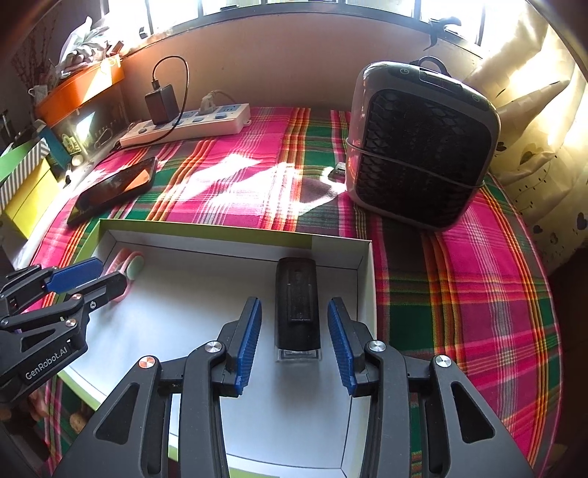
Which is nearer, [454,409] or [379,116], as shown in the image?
[454,409]

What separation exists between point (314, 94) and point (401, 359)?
0.45 metres

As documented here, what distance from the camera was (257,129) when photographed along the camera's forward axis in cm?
30.5

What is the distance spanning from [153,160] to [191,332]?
246 millimetres

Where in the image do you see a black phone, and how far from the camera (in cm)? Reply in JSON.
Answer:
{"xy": [114, 188], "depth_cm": 22.8}

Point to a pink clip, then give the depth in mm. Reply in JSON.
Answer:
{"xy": [129, 265], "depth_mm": 152}

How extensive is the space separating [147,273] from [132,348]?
6.6cm

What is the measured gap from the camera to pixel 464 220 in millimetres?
196

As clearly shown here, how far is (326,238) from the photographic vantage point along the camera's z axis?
0.454ft

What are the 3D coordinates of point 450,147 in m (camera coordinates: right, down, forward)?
(0.107, -0.067, 0.116)

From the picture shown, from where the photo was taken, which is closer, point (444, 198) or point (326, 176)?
point (444, 198)

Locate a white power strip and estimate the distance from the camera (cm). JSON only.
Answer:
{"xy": [187, 123], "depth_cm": 29.2}

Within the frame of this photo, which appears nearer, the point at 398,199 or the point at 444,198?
the point at 444,198

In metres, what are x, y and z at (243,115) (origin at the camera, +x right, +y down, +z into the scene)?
(-0.075, -0.203, 0.304)

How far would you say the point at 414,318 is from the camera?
14.1cm

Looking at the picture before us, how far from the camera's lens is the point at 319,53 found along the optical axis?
0.29m

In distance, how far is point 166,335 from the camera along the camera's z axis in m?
0.14

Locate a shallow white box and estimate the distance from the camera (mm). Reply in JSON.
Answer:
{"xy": [235, 243], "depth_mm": 156}

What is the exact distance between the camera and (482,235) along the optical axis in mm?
184

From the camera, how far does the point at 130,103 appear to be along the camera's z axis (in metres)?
0.39

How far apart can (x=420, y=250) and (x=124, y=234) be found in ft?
0.89

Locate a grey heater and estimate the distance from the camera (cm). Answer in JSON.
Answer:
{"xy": [419, 147], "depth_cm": 12.8}
